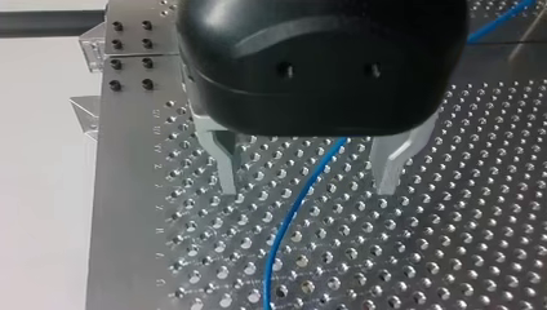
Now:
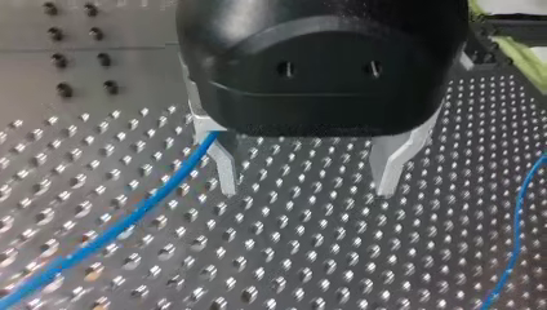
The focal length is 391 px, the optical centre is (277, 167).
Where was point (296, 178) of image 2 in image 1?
[518, 140]
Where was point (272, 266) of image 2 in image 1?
[508, 196]
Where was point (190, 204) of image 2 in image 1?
[444, 150]
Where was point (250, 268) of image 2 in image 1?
[492, 195]
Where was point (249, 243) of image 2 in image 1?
[489, 179]
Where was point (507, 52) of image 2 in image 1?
out of view
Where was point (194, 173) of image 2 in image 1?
[443, 130]
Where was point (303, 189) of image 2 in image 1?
[525, 148]
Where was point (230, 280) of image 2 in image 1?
[479, 200]
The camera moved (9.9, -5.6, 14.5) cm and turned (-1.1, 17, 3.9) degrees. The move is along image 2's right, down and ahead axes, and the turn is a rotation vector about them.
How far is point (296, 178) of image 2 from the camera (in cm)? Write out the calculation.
Same point in image 1: (518, 140)
Lens distortion: small
Without the rotation = (518, 140) rotated by (1.1, -17, -3.9) degrees = (377, 125)
Parallax in x = 377 - 296 = 81 px
Pixels from centre = 377 - 277 = 100 px
Depth = (focal length * move right - pixels from centre * move ahead) / parallax = (391 * 9.9 - 100 * 14.5) / 81 = (3870.9 - 1450) / 81 = 2420.9 / 81 = 29.9 cm
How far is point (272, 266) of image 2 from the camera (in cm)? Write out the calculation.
Same point in image 1: (508, 196)
Lens distortion: small
Without the rotation = (508, 196) rotated by (1.1, -17, -3.9) degrees = (372, 175)
Parallax in x = 372 - 272 = 100 px
Pixels from centre = 372 - 277 = 95 px
Depth = (focal length * move right - pixels from centre * move ahead) / parallax = (391 * 9.9 - 95 * 14.5) / 100 = (3870.9 - 1377.5) / 100 = 2493.4 / 100 = 24.9 cm
